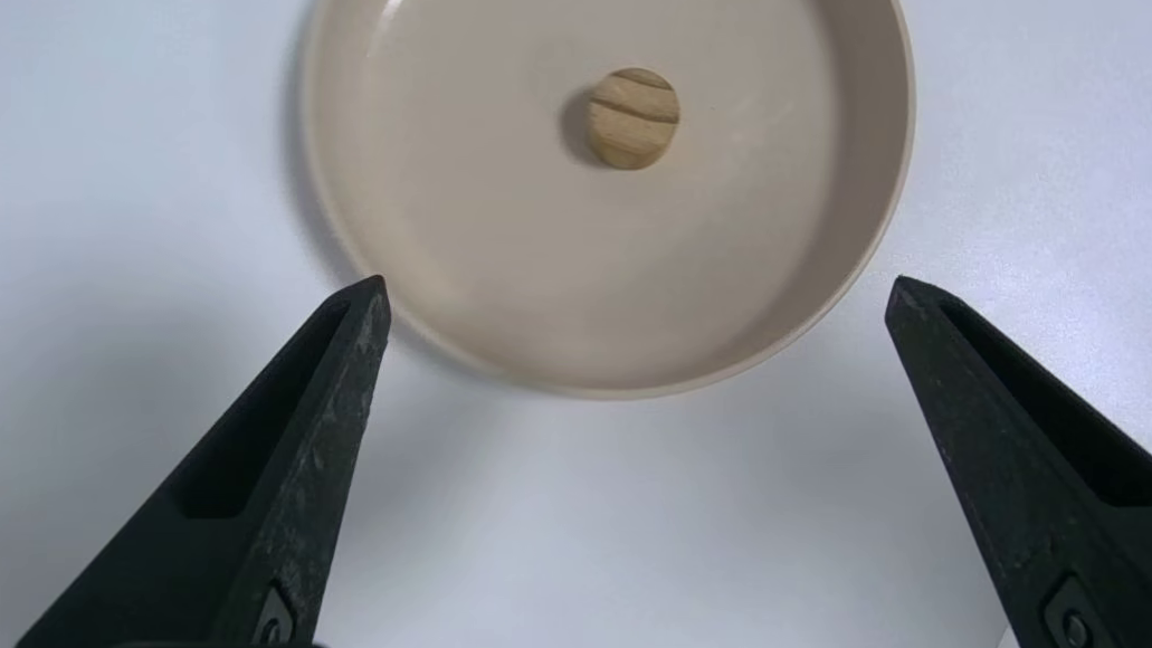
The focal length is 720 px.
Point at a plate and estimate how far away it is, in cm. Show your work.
Location: (427, 194)
Opposite edges: (304, 156), (908, 156)
Span in the image = 908 - 304 = 604 px
Real span: about 21.0 cm
Distance from the camera = focal length * real span / span in the image = 720 * 21.0 / 604 = 25.0 cm
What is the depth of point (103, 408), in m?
0.28
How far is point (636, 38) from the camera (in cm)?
28.0
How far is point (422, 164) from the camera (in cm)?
27.6
